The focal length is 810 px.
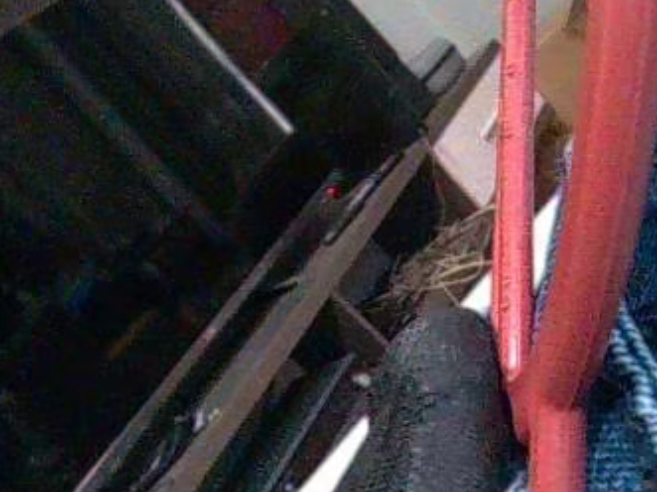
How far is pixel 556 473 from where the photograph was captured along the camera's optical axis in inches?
2.27

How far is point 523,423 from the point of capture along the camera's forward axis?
6.5cm

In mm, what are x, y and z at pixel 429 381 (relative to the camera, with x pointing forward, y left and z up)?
(69, -9, -12)

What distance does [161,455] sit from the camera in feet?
4.207

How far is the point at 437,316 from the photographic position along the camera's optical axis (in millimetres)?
79

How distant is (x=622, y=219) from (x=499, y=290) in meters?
0.027

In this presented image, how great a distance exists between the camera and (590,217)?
2.04 inches

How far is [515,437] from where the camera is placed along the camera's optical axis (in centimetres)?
6.7

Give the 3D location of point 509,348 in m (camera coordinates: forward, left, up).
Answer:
(0.072, -0.017, -0.009)

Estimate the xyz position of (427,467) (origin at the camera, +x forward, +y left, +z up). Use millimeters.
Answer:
(61, -8, -17)

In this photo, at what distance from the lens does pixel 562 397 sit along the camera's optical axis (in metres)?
0.059

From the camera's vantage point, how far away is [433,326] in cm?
7.7

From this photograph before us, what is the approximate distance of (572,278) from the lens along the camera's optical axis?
5.4 cm
